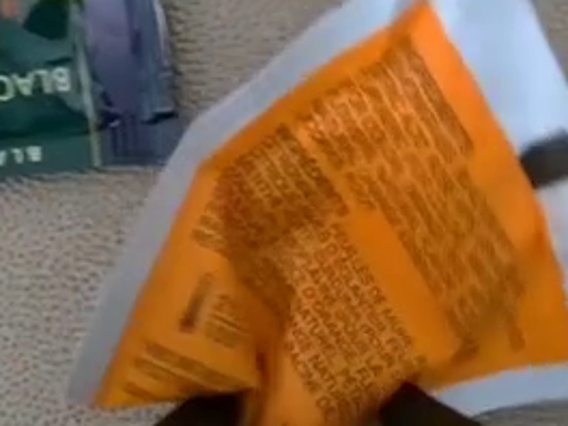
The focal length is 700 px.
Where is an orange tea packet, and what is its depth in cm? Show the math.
Location: (358, 274)
Edges: (231, 98), (489, 409)
Span in the image = √((489 - 231)² + (409 - 98)²) = 404 px
Actual span ≈ 5.4 cm
Distance = focal length · actual span / span in the image = 700 · 5.4 / 404 = 9.4 cm
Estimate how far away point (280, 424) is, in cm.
9.8
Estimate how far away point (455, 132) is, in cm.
8.9
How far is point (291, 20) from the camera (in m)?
0.086
